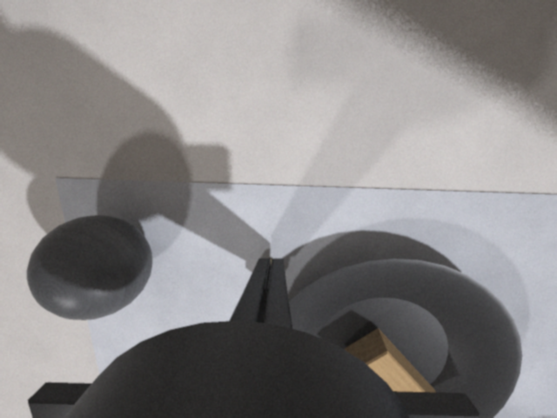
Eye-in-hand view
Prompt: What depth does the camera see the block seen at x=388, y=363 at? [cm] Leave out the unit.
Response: 14.9

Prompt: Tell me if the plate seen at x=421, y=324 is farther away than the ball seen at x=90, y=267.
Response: yes

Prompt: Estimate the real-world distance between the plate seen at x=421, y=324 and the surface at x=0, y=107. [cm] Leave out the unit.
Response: 28.9

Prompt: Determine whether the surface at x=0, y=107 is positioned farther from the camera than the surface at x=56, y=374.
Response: no

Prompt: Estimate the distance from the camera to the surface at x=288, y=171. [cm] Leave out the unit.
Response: 15.0

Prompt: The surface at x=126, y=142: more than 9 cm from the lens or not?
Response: yes

